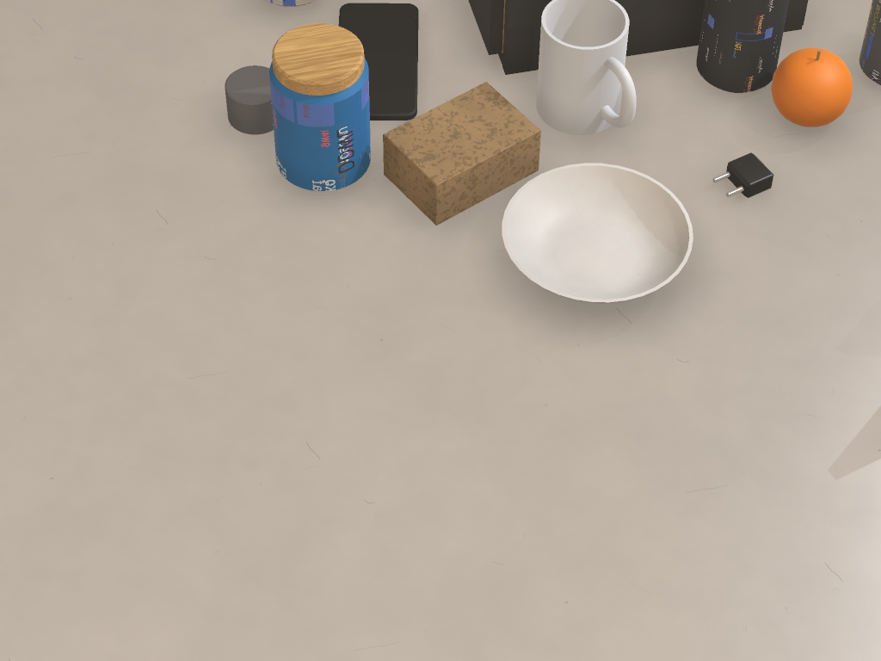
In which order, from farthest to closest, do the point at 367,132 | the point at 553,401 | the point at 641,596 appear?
1. the point at 367,132
2. the point at 553,401
3. the point at 641,596

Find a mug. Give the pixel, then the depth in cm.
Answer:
(581, 73), 159.5 cm

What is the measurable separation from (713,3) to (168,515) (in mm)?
629

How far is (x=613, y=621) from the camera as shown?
133.7 centimetres

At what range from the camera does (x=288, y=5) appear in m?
1.74

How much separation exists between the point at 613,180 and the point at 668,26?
0.632 feet

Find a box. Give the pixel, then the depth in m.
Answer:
[461, 152], 1.565 m

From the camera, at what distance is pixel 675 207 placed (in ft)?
5.10

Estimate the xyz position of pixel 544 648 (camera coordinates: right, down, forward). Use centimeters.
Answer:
(7.0, 21.6, 132.3)

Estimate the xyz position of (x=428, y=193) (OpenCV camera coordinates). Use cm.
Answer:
(-0.9, -11.0, 156.0)

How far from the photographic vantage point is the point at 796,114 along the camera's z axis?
1.63 meters

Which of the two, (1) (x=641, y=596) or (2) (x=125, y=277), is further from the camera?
(2) (x=125, y=277)

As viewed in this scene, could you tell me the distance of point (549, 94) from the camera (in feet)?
5.34

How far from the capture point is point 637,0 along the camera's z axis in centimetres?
166.6

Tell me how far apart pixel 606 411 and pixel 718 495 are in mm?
108

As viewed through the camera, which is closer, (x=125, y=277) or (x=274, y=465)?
(x=274, y=465)

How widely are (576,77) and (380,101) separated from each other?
175 millimetres

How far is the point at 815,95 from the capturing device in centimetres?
161.0

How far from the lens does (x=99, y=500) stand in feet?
4.59
